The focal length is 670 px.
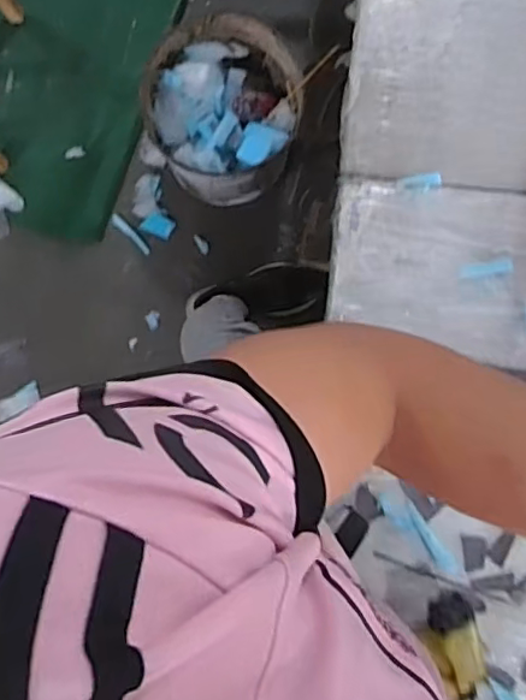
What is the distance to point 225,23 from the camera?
1.15m

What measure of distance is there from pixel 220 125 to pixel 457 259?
1.785 feet

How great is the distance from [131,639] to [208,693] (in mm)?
25

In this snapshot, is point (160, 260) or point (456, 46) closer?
point (456, 46)

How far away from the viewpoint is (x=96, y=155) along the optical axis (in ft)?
4.66

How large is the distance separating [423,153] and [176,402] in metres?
0.71

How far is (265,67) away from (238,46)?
11.1 centimetres

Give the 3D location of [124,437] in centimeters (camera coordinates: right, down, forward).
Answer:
(-3.9, 2.3, 18.9)

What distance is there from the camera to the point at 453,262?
2.790ft

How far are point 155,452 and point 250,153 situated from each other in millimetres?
1065

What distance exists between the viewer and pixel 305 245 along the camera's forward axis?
139.1cm

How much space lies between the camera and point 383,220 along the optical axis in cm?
85.7

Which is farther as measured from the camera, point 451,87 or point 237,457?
point 451,87

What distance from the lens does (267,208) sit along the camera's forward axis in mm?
1441

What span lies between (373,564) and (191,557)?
2.448 ft

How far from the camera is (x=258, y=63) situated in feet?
4.04

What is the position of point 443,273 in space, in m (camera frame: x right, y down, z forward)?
(0.224, -0.099, 0.852)

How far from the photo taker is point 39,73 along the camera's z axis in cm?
141.5

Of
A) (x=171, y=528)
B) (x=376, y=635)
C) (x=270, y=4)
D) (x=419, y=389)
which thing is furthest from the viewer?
(x=270, y=4)

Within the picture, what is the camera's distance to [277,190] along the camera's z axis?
56.64 inches

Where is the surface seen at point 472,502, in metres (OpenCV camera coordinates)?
(0.102, 0.073, 0.354)

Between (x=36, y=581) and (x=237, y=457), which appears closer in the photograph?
(x=36, y=581)

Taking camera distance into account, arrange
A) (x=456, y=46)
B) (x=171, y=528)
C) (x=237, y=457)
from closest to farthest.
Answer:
(x=171, y=528) → (x=237, y=457) → (x=456, y=46)
